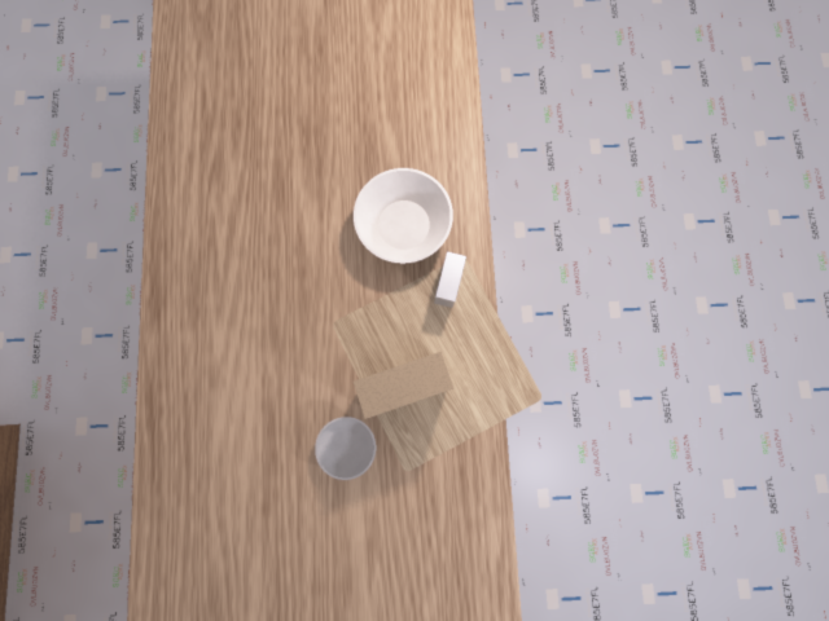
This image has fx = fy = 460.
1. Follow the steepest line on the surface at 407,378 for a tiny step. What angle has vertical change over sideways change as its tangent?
0°
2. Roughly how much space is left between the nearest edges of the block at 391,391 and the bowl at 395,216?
0.149 meters
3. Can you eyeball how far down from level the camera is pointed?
81°
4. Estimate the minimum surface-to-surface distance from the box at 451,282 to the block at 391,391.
0.083 meters
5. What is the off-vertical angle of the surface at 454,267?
90°
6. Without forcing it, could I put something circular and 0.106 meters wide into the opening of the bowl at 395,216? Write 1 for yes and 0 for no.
1
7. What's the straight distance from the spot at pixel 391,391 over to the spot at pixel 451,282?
0.196 meters
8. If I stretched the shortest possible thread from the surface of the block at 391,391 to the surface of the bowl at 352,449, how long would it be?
0.018 meters
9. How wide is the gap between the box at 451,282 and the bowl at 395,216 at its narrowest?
0.014 meters
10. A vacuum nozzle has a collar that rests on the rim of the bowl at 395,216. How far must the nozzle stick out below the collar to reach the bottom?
0.047 meters
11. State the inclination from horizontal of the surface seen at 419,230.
1°
